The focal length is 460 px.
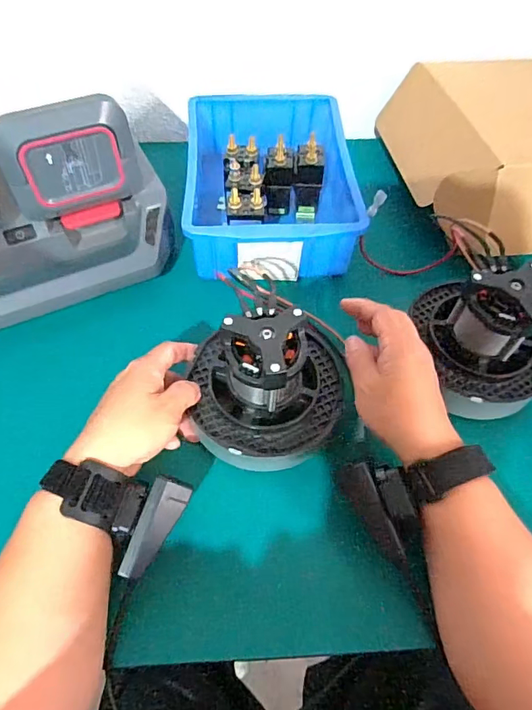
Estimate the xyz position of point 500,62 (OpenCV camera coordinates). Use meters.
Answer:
(0.351, -0.437, 0.710)

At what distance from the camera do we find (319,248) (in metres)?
0.465

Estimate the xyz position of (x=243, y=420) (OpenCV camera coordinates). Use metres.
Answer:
(-0.017, 0.051, 0.352)

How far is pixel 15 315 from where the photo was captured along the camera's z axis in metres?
0.431

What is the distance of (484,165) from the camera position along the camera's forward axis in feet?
1.454

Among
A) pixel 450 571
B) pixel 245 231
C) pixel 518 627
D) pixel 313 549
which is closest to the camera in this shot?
pixel 518 627

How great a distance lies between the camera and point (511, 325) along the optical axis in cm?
34.6

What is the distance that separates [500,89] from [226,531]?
2.426 ft

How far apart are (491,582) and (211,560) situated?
19.0cm

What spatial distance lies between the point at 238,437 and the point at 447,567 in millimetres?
168

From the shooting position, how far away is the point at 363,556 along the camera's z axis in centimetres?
33.6

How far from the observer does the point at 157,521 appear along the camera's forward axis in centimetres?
31.0

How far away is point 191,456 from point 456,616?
0.217 m

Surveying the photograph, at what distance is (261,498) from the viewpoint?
36.4 centimetres

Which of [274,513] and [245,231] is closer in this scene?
[274,513]

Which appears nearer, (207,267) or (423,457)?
(423,457)

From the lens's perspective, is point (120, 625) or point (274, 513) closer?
point (120, 625)

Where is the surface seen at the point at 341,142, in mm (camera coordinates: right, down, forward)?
(81, -227, 502)

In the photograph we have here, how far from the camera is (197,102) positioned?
550 mm

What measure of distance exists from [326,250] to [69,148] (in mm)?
247

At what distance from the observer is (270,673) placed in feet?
2.861

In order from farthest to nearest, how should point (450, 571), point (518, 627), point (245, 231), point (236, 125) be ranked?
1. point (236, 125)
2. point (245, 231)
3. point (450, 571)
4. point (518, 627)

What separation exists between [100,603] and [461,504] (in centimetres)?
24.2
